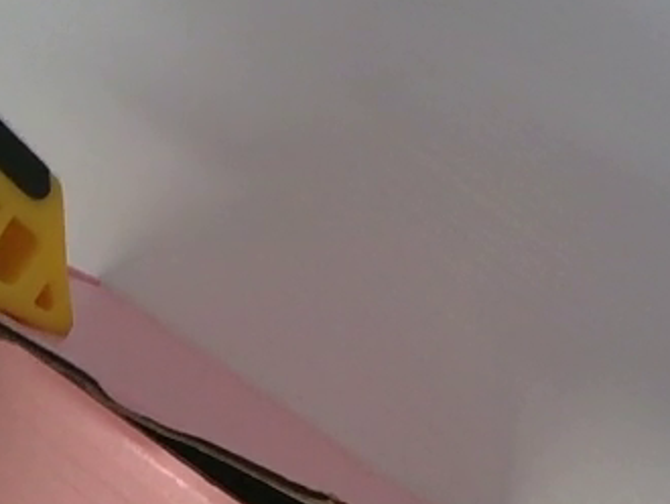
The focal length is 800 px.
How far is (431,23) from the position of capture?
0.261 m

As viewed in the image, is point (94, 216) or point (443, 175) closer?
point (443, 175)

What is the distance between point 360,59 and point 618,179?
9.1cm

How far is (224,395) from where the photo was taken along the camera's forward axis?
22.8cm

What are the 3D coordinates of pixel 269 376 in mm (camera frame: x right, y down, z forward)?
(-20, 38, 236)

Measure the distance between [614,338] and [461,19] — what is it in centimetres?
11.2

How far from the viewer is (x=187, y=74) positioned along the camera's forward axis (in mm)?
282

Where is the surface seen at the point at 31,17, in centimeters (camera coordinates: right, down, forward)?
(-11.5, -8.8, 31.3)

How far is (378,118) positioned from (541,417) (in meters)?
0.105

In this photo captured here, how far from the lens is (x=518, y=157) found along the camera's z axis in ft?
0.776

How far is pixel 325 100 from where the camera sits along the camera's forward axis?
262mm

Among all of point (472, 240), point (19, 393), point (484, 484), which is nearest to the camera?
point (19, 393)

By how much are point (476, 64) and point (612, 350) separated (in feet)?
0.322

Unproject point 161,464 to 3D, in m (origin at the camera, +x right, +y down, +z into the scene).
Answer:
(-0.026, 0.031, 0.114)

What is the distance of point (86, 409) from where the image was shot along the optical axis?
0.396 feet

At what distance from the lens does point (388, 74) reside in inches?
10.19

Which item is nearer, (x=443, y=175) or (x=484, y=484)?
(x=484, y=484)

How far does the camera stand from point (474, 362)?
0.721 feet

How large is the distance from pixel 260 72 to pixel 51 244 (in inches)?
5.13

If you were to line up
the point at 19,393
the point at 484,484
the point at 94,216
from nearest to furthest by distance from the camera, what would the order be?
the point at 19,393 < the point at 484,484 < the point at 94,216

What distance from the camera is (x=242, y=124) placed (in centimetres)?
26.8

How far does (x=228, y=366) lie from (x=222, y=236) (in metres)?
0.043

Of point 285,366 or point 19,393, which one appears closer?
point 19,393
